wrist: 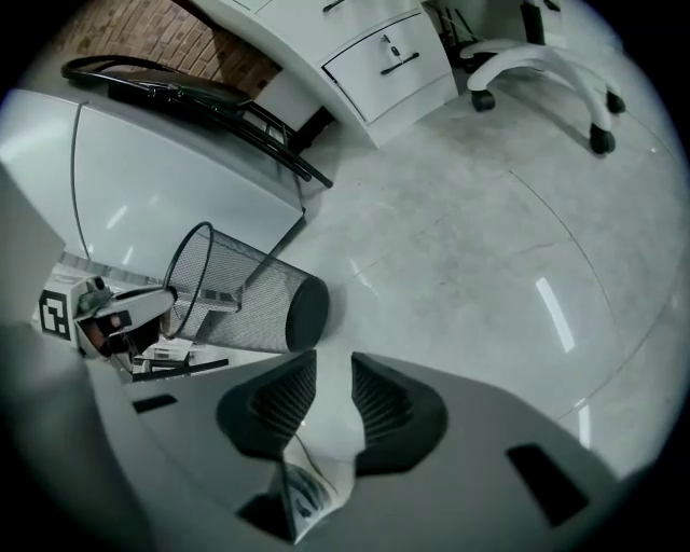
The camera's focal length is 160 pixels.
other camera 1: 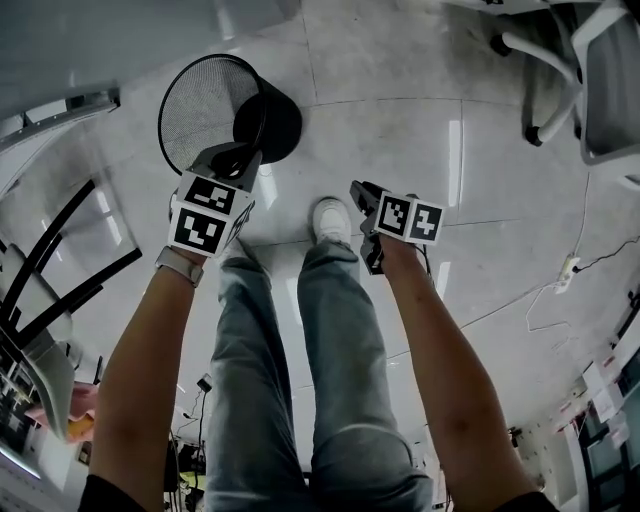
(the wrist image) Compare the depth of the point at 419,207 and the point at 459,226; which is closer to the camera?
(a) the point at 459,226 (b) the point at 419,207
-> (a) the point at 459,226
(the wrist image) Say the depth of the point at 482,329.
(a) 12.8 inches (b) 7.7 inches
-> (b) 7.7 inches
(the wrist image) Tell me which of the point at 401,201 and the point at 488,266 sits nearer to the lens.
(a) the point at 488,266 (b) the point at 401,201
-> (a) the point at 488,266
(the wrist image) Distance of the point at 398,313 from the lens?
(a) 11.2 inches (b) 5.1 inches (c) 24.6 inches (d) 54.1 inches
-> (a) 11.2 inches
